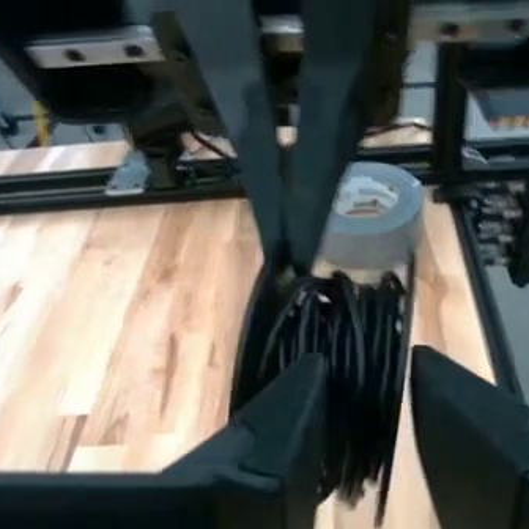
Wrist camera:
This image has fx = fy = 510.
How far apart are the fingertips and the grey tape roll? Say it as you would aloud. four hundred forty-nine millimetres
